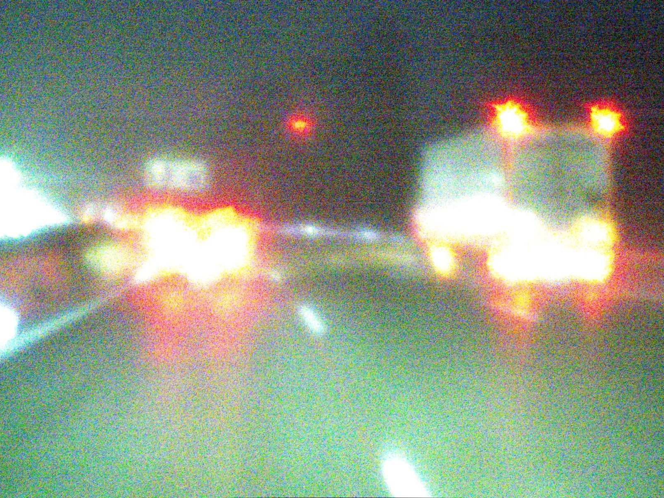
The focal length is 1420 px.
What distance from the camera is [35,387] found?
1340 cm

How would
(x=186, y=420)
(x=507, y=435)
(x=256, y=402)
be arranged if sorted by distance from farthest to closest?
(x=256, y=402) → (x=186, y=420) → (x=507, y=435)

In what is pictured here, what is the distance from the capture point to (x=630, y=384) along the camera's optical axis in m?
13.4

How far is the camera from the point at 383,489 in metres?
8.20

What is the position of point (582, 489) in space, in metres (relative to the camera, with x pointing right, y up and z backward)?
(1.48, -1.41, -8.41)

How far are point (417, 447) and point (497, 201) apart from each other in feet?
74.4

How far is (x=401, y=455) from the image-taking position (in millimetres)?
9198

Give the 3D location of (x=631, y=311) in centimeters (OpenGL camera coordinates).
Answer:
(676, -140, -3204)

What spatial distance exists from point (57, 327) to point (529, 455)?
12800 millimetres

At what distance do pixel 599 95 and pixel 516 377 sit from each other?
18.3 meters

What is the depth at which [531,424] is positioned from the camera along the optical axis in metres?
10.9

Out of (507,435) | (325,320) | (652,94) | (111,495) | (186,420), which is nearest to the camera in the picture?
(111,495)

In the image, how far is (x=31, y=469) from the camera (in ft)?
29.3

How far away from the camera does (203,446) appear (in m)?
9.69

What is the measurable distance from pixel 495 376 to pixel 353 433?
451 cm

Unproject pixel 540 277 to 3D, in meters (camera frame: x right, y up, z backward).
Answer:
(4.72, -0.64, -32.15)

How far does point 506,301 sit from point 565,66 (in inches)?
213

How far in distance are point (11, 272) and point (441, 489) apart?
16792 millimetres

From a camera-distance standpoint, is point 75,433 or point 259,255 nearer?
point 75,433

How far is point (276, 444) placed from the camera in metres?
9.90

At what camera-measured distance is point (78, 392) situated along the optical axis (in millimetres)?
12950

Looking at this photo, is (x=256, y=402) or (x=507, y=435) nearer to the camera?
(x=507, y=435)

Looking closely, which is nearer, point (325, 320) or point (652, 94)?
point (325, 320)
